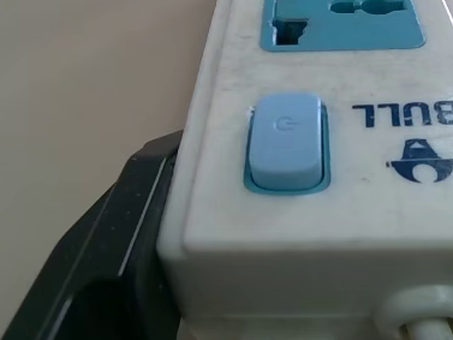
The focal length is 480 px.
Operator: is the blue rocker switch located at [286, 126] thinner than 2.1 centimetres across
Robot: yes
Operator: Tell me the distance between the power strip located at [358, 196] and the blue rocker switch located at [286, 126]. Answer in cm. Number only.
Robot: 1.5
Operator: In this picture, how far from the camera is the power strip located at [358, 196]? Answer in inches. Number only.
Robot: 2.7
